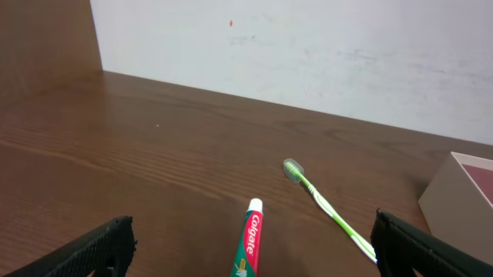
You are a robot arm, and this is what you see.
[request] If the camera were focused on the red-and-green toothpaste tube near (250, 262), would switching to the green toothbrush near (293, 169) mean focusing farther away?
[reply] yes
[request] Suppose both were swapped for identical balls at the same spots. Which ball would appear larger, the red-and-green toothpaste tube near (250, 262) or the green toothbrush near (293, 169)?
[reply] the red-and-green toothpaste tube
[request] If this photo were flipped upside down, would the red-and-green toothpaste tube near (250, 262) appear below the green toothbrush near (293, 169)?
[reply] no
